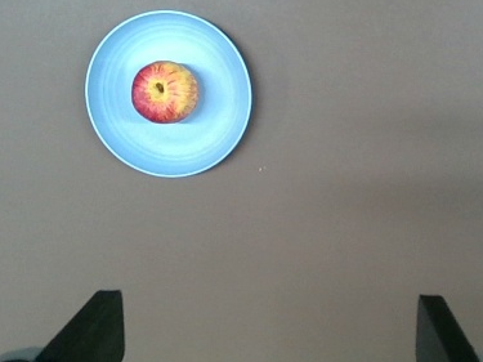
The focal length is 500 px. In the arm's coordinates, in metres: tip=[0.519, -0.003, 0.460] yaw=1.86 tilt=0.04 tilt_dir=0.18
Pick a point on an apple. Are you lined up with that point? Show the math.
Apple: at (165, 93)
Where the gripper would land: (296, 137)
Offset right in the image ~ -0.142 m
Offset up in the image ~ 0.061 m
Image right, in the arm's axes = (cos(yaw), sin(yaw)) = (cos(1.86), sin(1.86)) = (-0.285, 0.958)
Image up, in the arm's axes = (-sin(yaw), cos(yaw)) = (-0.958, -0.285)
Move = offset right * image right + offset up * image up = -0.142 * (-0.285, 0.958) + 0.061 * (-0.958, -0.285) = (-0.018, -0.153) m
New position = tip + move = (0.519, -0.003) + (-0.018, -0.153) = (0.501, -0.156) m
Length of the move = sqrt((-0.018)**2 + (-0.153)**2) = 0.154 m
Lined up (within 0.02 m)? 0.154 >= 0.02, so no
